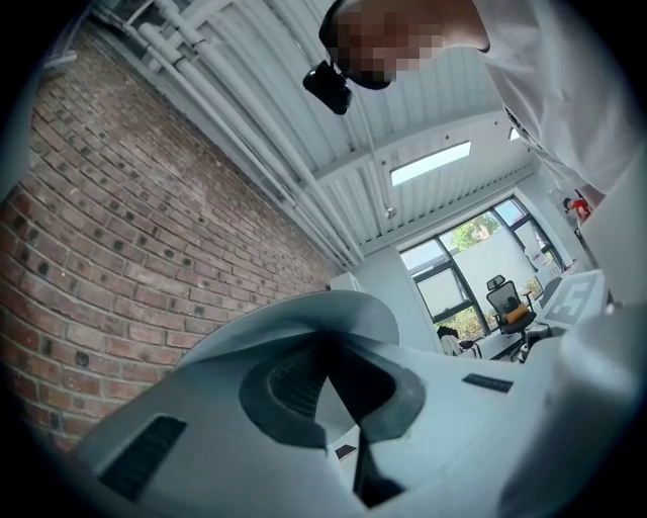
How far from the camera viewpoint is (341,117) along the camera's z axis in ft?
4.108

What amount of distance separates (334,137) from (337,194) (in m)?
0.804

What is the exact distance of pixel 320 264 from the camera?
2006 millimetres

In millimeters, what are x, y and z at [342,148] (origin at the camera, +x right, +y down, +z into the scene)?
(184, -1242, 1541)

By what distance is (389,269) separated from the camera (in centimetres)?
285.0

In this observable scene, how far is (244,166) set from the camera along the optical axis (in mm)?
1171

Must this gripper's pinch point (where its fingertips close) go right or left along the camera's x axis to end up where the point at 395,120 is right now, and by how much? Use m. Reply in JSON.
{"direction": "right", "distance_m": 0.771}

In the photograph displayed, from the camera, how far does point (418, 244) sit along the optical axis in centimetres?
310.9

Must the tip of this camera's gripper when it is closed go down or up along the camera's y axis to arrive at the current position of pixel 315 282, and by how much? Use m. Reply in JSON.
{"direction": "down", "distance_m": 0.225}

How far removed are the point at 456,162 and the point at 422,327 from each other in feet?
9.253

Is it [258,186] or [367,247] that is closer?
[258,186]

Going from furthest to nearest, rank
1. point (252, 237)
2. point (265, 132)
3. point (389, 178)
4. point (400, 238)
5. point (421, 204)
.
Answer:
point (400, 238), point (421, 204), point (389, 178), point (265, 132), point (252, 237)

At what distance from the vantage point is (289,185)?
53.55 inches

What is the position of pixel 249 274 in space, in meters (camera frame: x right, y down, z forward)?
(-0.430, 0.102, 0.803)

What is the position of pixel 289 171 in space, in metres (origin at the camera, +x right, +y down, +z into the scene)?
(-0.413, -0.965, 1.586)

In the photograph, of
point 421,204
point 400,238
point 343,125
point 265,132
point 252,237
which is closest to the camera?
point 252,237

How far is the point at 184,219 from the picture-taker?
1.748 ft

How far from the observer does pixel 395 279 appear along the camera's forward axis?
2.708 meters

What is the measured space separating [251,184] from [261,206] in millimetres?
235

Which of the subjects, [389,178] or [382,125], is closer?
[382,125]

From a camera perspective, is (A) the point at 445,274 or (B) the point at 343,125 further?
(A) the point at 445,274

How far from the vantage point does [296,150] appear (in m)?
1.461

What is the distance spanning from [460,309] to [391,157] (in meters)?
2.880

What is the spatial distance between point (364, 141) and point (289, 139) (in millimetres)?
839

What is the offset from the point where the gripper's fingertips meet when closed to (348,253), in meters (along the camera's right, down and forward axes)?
(0.378, -0.108, 2.539)

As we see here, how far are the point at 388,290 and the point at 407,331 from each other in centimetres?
77.9

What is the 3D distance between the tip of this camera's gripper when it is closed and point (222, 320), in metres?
0.653
